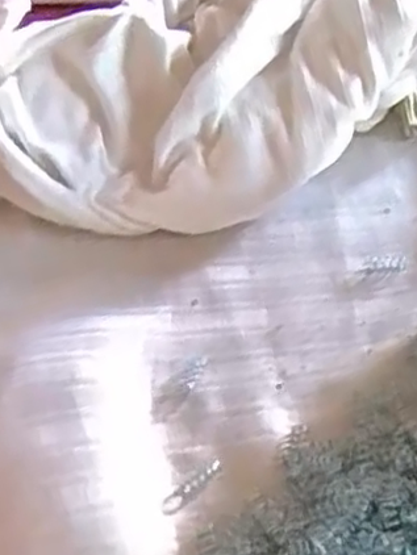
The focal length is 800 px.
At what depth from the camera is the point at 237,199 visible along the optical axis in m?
0.370

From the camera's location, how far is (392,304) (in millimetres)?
351

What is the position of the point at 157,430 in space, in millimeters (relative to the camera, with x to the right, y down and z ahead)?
(-20, 60, 311)

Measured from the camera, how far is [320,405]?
0.318m

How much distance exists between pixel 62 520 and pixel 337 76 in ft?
0.748

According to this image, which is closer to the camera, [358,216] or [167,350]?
[167,350]

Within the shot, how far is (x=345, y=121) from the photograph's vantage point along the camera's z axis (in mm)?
372

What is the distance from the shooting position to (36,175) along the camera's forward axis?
35.5 cm

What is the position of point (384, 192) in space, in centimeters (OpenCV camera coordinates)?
(8.8, -4.2, 39.3)

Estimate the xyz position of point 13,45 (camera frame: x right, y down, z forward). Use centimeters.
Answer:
(-9.4, -11.2, 38.9)

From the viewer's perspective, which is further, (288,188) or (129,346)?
(288,188)

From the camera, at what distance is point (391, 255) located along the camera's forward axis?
0.368 metres

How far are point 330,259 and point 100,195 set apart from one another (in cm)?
11.0

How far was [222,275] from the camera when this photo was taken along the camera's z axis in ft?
1.177

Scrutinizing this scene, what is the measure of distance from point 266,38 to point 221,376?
166mm

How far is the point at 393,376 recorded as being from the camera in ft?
1.073

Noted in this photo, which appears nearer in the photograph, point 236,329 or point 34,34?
point 236,329

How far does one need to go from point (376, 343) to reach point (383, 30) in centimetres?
14.7

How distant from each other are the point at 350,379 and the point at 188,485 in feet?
0.264

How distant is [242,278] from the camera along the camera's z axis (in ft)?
1.180

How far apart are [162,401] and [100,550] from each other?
6.7 centimetres
